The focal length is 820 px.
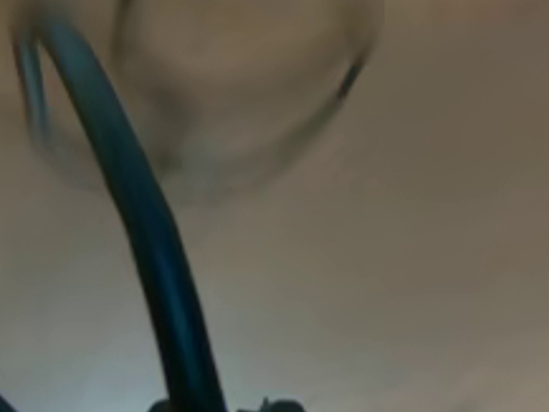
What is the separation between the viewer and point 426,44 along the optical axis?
0.360 meters

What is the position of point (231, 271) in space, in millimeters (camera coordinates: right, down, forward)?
(-18, 27, 342)

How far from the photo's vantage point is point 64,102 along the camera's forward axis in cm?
32.5

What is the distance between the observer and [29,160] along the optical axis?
0.323 metres

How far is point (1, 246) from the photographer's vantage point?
1.053 ft

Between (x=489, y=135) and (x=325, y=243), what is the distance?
8.9 cm

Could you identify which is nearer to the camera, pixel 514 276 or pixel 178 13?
pixel 178 13

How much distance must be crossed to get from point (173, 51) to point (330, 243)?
0.104m

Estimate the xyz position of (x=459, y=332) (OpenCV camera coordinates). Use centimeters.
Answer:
(8.0, 5.5, 36.6)

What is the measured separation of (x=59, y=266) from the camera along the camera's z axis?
326 millimetres

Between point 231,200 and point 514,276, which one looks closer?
point 231,200

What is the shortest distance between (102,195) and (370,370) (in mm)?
135

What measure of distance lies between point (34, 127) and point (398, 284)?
0.546ft

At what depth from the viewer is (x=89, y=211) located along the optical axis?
328 millimetres

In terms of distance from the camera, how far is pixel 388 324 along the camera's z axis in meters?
0.359

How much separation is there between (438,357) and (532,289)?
0.173 feet

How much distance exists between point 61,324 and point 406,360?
146mm

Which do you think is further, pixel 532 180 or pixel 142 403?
pixel 532 180

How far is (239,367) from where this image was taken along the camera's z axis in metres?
0.344

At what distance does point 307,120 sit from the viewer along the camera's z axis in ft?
1.144

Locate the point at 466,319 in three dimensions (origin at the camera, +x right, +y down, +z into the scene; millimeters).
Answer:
(83, 49, 367)
